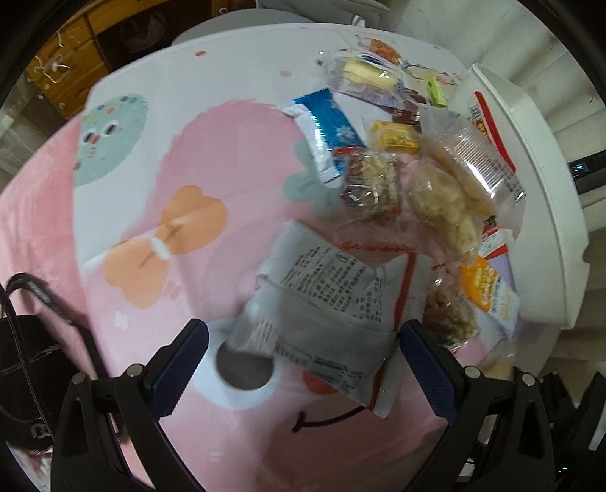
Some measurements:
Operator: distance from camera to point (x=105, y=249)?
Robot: 13.8 cm
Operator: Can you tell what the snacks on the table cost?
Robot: No, I can't tell what they cost from the photo.
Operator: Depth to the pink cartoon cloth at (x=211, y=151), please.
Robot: 16.2 cm
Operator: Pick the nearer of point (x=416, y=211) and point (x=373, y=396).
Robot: point (x=373, y=396)
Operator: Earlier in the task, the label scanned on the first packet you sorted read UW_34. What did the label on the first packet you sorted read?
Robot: UW_34.
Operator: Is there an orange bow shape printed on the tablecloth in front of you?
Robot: Yes, there is.
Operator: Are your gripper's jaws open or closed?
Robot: Open.
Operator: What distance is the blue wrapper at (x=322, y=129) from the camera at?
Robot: 15.6 cm
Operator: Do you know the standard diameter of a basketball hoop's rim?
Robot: About 46 cm (18 inches).
